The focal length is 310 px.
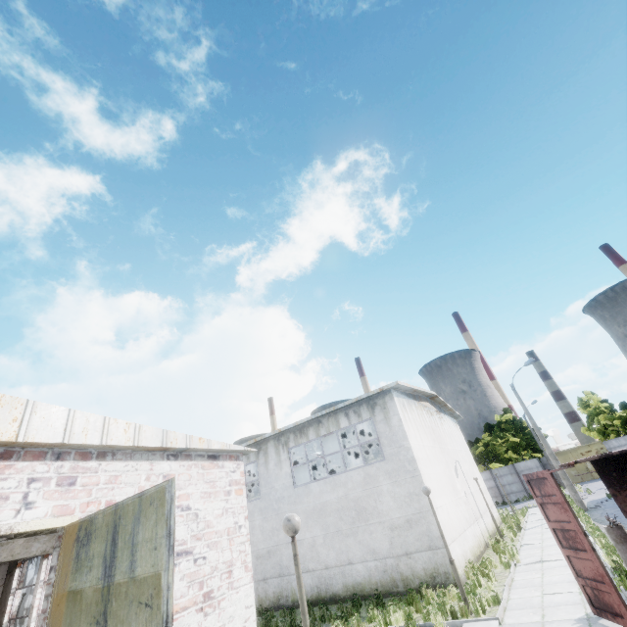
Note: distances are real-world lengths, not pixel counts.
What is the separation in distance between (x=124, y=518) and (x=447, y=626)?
1034 cm

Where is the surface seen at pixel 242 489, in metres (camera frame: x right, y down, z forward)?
(-1.62, 4.02, 7.16)

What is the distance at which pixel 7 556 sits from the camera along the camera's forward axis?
7.51 metres

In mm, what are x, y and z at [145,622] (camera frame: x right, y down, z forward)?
(-1487, 2736, 2775)

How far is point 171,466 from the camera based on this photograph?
19.8 ft

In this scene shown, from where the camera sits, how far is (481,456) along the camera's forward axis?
42875mm

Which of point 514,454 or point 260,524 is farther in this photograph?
point 514,454

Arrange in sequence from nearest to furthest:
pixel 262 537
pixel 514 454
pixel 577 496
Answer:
pixel 262 537, pixel 577 496, pixel 514 454

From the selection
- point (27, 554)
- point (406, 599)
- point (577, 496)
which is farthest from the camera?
point (577, 496)

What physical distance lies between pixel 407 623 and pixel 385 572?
193 inches

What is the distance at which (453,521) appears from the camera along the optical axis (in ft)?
48.0

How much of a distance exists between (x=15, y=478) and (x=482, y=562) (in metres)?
16.0

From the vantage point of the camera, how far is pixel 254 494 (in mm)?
37281

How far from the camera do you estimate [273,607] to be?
50.6ft

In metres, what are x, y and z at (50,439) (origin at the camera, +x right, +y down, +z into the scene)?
(-3.78, 1.81, 4.50)

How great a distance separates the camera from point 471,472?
76.7 ft

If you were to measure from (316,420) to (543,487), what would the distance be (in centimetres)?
1130

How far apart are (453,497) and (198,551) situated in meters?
15.2

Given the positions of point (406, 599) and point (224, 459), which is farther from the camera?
point (406, 599)

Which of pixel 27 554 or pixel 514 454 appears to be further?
pixel 514 454

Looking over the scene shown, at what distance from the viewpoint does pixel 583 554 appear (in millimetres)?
7328

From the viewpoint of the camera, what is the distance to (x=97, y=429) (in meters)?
5.06

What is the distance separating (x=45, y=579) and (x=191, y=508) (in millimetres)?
8821
